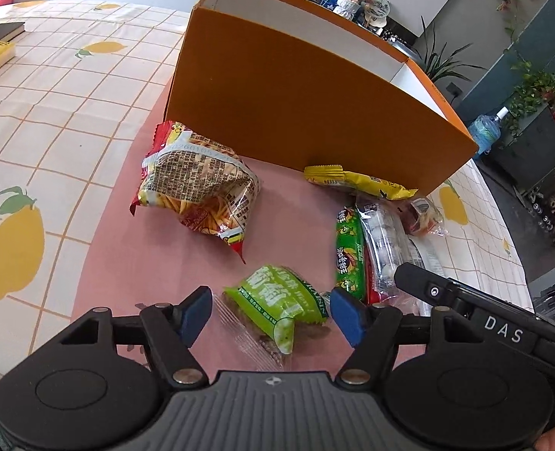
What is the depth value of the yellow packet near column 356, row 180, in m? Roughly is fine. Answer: 0.21 m
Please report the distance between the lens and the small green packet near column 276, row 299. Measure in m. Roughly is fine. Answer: 0.14 m
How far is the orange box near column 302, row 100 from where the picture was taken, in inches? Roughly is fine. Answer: 8 in
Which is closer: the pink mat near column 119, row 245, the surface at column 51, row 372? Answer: The surface at column 51, row 372
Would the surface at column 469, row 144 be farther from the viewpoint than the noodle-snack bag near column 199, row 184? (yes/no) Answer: Yes
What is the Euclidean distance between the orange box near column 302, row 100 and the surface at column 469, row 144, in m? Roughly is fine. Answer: 0.18 m
